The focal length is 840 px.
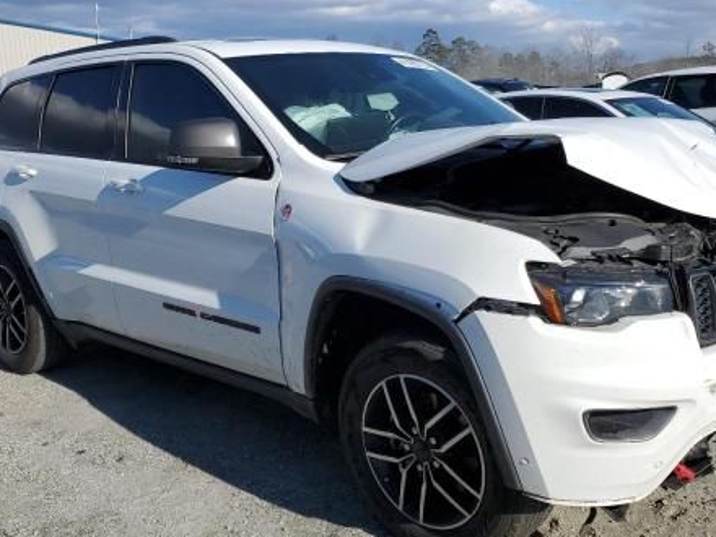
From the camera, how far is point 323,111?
3663 mm

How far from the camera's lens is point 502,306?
2.57 meters

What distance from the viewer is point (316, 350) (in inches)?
127

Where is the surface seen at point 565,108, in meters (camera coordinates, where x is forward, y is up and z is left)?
(8.83, 1.67, -2.17)

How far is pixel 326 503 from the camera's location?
348 cm

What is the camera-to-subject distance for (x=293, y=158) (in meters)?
3.35

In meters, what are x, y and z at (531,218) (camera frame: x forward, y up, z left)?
(2.85, 0.17, -0.59)

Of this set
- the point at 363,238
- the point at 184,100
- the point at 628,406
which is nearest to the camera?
the point at 628,406

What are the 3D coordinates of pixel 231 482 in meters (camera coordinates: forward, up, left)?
(3.72, -0.95, 0.56)

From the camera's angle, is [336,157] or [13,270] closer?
[336,157]

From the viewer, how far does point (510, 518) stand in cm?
278

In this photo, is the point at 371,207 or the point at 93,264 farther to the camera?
the point at 93,264

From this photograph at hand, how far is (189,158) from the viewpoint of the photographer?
3.35 metres

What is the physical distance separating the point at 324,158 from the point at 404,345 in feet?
2.94

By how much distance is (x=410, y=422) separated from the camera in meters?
2.97

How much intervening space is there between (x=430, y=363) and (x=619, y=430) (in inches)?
25.1

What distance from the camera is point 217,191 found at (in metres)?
3.55

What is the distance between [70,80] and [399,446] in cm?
290

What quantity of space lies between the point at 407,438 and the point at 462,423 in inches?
10.3

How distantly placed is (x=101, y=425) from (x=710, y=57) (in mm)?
55522

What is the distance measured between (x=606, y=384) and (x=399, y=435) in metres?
0.83

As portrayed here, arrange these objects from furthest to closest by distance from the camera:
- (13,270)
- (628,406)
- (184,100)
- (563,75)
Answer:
(563,75), (13,270), (184,100), (628,406)

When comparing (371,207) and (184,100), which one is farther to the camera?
(184,100)
